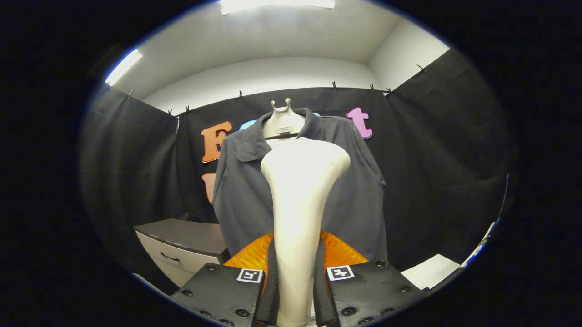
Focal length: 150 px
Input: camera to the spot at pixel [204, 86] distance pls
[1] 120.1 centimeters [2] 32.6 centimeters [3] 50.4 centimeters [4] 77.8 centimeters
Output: [1] 120.1 centimeters
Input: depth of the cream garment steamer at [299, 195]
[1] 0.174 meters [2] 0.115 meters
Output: [2] 0.115 meters
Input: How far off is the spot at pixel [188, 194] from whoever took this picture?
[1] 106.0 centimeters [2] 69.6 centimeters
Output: [1] 106.0 centimeters
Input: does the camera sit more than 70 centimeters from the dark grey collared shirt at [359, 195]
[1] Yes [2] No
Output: [2] No
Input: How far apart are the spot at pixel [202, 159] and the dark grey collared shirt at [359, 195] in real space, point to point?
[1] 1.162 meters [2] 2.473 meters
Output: [1] 1.162 meters
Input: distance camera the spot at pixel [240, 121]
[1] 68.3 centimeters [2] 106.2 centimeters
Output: [2] 106.2 centimeters
